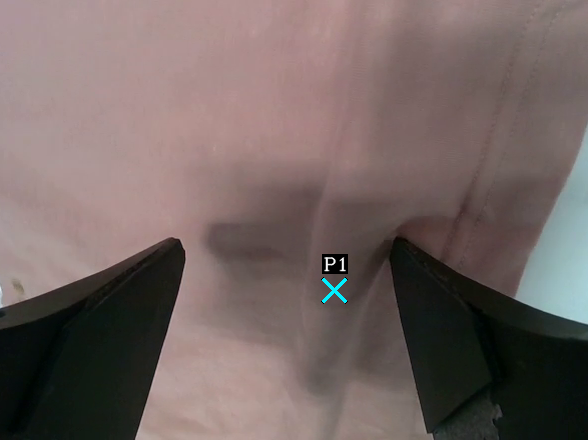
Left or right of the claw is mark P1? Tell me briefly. With respect to the fingers, mark P1 is located on the right.
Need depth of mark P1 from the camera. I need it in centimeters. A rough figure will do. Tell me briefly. The estimated depth of mark P1 from the camera is 16 cm.
